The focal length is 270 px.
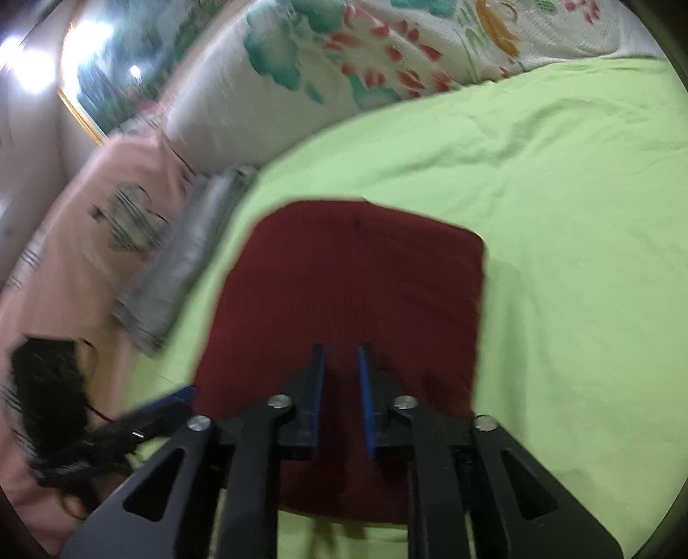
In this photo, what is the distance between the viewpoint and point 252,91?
41.3 centimetres

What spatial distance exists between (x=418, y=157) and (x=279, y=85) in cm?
33.5

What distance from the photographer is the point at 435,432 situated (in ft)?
0.208

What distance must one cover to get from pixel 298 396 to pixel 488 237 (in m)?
0.191

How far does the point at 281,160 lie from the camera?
21.08 inches

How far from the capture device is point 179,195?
0.633 metres

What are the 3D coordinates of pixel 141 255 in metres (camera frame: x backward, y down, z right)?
(-0.549, -0.084, -0.526)

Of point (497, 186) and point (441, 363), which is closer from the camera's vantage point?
point (441, 363)

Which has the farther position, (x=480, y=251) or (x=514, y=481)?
(x=480, y=251)

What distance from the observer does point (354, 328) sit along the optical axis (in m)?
0.139

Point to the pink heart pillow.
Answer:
(86, 241)

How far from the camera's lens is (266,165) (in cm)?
57.2

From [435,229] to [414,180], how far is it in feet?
0.451

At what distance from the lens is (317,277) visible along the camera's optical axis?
6.26 inches

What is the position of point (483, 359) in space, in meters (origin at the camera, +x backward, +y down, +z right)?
(-0.148, 0.046, 0.091)

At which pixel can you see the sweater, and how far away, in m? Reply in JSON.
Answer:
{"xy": [353, 293], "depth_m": 0.150}

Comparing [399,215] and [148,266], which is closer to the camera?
[399,215]

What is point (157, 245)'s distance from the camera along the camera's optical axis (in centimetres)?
59.3

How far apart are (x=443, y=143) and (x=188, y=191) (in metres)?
0.667
